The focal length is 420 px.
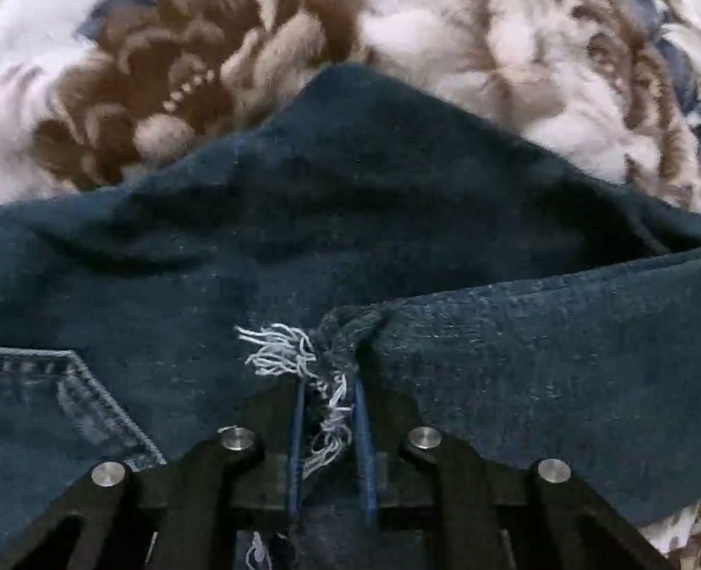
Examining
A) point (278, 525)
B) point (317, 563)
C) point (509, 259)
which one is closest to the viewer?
point (278, 525)

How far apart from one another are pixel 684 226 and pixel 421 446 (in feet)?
0.532

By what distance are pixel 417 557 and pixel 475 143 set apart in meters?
0.144

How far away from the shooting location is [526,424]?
4.92 inches

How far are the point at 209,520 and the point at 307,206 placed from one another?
0.100m

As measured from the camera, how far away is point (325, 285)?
5.20 inches

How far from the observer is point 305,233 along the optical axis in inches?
5.29

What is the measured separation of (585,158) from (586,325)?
68 millimetres

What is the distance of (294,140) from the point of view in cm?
13.6

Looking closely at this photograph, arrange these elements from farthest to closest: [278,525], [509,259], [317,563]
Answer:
[509,259]
[317,563]
[278,525]

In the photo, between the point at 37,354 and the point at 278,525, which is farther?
the point at 37,354

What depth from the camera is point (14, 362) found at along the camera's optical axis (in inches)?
4.56

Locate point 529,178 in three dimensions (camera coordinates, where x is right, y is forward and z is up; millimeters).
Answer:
(64, 137, 36)

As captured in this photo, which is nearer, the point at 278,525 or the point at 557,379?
the point at 278,525

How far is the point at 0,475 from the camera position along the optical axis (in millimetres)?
104

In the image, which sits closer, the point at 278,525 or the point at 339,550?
the point at 278,525

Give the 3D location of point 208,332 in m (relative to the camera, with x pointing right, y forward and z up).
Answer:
(-0.044, 0.126, -0.015)

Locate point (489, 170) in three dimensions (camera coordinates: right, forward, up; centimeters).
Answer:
(4.9, 13.6, 3.9)

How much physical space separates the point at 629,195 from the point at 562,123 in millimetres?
40

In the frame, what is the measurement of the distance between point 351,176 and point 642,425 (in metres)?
0.151

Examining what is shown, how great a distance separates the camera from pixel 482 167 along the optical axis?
5.36 inches

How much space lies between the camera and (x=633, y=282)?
13.7cm

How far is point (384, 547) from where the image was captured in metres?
0.120
